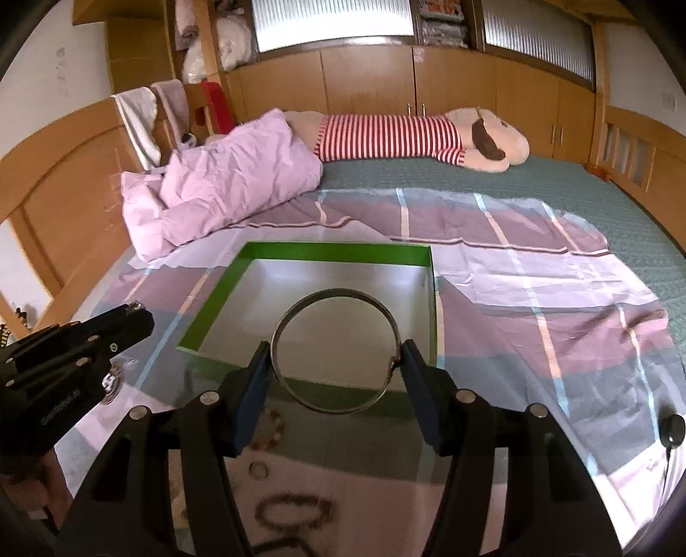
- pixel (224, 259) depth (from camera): 49.3 centimetres.
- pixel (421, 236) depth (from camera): 47.7 centimetres.
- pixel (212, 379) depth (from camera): 28.9 centimetres.
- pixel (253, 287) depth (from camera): 40.2 centimetres.
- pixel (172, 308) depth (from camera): 40.0 centimetres.
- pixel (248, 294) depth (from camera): 39.0 centimetres.
